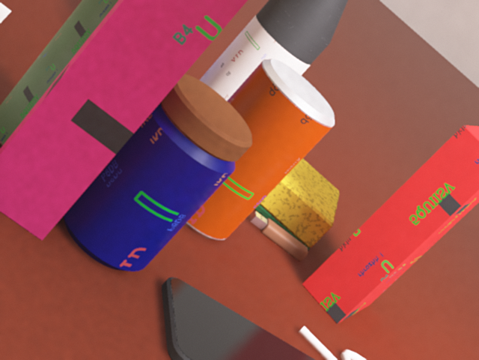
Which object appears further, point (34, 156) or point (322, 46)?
point (322, 46)

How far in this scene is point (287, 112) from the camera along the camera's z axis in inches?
23.54

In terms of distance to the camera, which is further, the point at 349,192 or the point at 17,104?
the point at 349,192

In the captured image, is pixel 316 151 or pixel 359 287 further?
pixel 316 151

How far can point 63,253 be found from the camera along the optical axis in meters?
0.501

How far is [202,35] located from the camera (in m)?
0.447

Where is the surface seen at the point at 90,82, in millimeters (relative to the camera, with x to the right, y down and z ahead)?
(-75, -49, 457)

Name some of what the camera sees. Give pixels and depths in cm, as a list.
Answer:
- can (275, 147): 60.8 cm
- plug (280, 236): 72.5 cm

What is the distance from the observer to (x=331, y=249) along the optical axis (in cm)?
81.5

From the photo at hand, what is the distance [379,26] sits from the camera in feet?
7.871

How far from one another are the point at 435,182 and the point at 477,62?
8.351 feet

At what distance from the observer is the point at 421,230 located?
665 millimetres

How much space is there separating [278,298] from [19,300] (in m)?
0.254

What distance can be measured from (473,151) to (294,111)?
142 mm

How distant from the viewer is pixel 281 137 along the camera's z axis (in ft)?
1.985

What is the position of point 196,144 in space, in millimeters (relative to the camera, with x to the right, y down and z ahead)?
(-23, -19, 486)

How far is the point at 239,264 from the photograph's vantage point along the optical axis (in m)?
0.652

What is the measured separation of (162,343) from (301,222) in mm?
270
